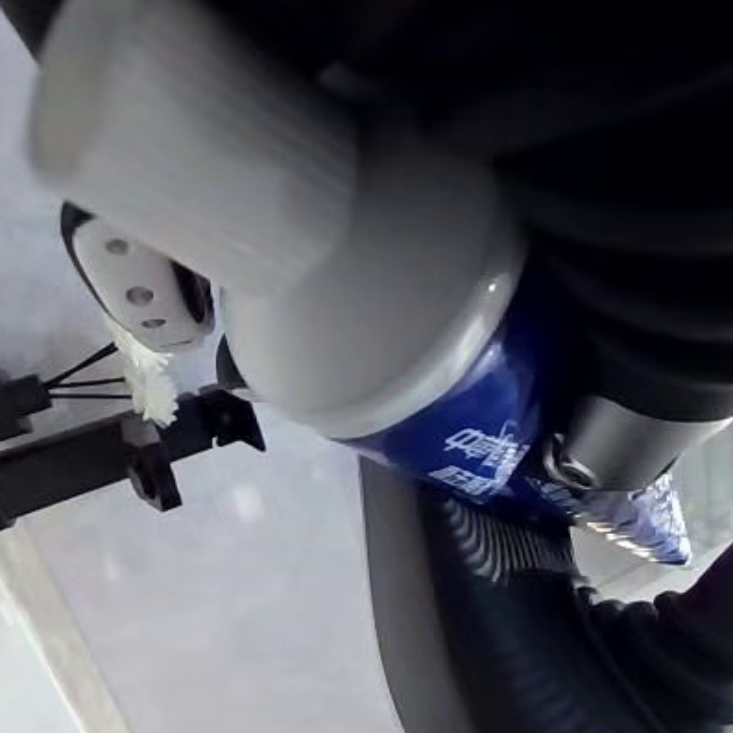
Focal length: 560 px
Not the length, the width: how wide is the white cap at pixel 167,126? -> 0.9 inches.
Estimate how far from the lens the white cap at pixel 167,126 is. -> 2.0 inches.
